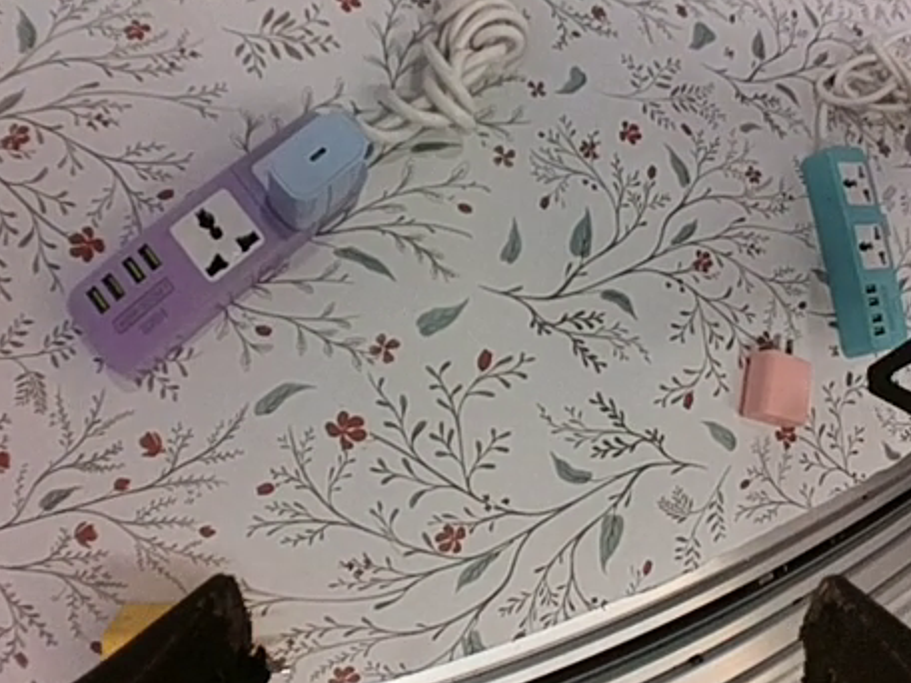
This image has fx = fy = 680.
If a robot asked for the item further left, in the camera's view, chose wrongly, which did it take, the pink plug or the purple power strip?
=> The pink plug
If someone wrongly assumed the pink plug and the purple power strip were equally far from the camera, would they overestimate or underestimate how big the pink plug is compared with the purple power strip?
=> Underestimate
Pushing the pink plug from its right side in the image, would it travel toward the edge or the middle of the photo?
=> The middle
